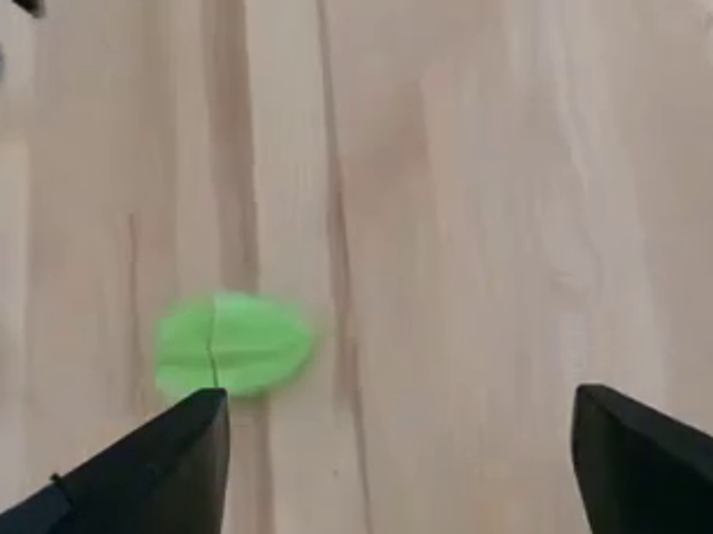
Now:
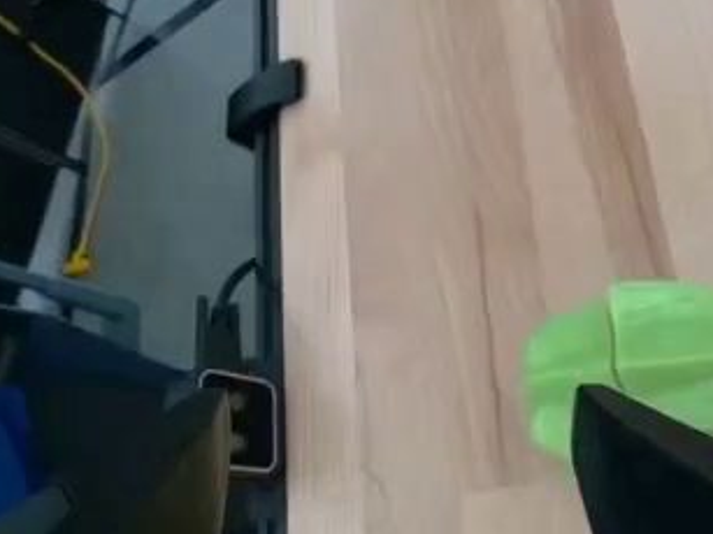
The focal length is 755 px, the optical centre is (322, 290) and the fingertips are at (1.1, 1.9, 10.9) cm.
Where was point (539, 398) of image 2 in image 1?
[163, 360]
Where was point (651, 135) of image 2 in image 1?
[259, 190]
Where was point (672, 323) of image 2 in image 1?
[248, 323]
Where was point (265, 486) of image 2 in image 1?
out of view
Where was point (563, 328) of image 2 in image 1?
[184, 315]
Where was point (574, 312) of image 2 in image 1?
[193, 305]
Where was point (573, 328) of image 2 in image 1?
[191, 316]
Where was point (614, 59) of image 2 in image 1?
[245, 129]
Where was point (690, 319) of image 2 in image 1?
[259, 322]
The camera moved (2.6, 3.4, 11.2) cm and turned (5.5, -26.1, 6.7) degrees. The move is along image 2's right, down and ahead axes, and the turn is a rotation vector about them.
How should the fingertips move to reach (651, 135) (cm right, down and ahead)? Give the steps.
Same point in image 1: (259, 190)
Lens distortion: small
With the camera's turn undone = (259, 190) rotated by (-5.5, 26.1, -6.7) degrees = (607, 247)
Shift in y = 247 - 135 = 112 px
Pixels from centre = 247 - 290 = -43 px
Depth = (focal length * move down - pixels from centre * move ahead) / shift = (755 * 3.4 - (-43) * 11.2) / 112 = (2567 - (-481.6)) / 112 = 3048.6 / 112 = 27.2 cm
Right of the camera = (x - centre x) * depth / focal length = (651 - 322) * 27.2 / 755 = 11.9 cm
Down from the camera = (y - centre y) * depth / focal length = (135 - 290) * 27.2 / 755 = -5.6 cm
Offset = (right, down, depth) - fingertips = (11.9, -5.6, 27.2) - (1.1, 1.9, 10.9) = (10.8, -7.5, 16.3) cm
If I closed now, would that point be between the fingertips? no
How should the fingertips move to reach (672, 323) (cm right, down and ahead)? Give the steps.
Same point in image 1: (248, 323)
Lens distortion: small
With the camera's turn undone = (248, 323) rotated by (-5.5, 26.1, -6.7) degrees = (614, 389)
Shift in y = 389 - 323 = 66 px
Pixels from centre = 389 - 290 = 99 px
Depth = (focal length * move down - pixels from centre * move ahead) / shift = (755 * 3.4 - 99 * 11.2) / 66 = (2567 - 1108.8) / 66 = 1458.2 / 66 = 22.1 cm
Right of the camera = (x - centre x) * depth / focal length = (672 - 322) * 22.1 / 755 = 10.2 cm
Down from the camera = (y - centre y) * depth / focal length = (323 - 290) * 22.1 / 755 = 1.0 cm
Offset = (right, down, depth) - fingertips = (10.2, 1.0, 22.1) - (1.1, 1.9, 10.9) = (9.1, -0.9, 11.2) cm
If I closed now, would that point be between the fingertips? no
